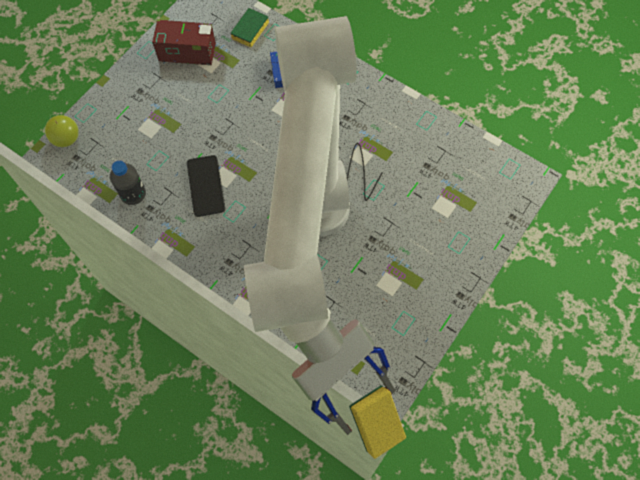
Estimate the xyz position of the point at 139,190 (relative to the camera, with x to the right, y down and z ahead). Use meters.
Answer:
(-0.397, -0.109, 1.601)

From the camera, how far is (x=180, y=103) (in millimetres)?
1740

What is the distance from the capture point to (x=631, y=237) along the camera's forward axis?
8.228 feet

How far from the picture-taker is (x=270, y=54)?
1759 millimetres

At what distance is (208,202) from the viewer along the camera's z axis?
64.04 inches

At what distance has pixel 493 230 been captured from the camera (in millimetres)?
1605

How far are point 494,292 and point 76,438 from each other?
1419 millimetres

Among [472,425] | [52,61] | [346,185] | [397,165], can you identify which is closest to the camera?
[346,185]

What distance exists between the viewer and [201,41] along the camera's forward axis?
1.719 m

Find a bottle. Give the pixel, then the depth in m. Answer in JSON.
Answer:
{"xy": [127, 183], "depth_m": 1.552}

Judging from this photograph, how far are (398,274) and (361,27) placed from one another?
5.214ft

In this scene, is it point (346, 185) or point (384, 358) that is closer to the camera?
point (384, 358)

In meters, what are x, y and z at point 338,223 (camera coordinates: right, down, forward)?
(0.040, -0.036, 1.577)

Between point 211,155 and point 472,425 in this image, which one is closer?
point 211,155

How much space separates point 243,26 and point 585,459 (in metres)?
1.615

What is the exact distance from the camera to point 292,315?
107.0cm

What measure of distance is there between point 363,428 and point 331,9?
6.834 feet

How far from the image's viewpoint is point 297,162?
3.576ft
